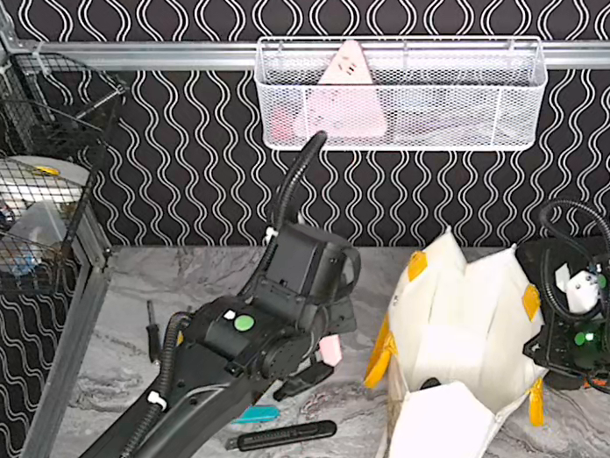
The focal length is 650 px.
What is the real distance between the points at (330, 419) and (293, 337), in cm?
46.9
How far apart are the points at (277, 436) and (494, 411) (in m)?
0.368
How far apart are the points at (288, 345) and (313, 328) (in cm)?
5.8
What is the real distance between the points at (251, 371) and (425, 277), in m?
0.449
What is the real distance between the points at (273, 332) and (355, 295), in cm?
64.2
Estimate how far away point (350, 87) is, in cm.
93.9
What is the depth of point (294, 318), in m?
0.572
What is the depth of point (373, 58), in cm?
92.9
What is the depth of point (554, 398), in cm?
103.2
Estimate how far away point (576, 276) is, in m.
0.797
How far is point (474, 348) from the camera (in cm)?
109.9
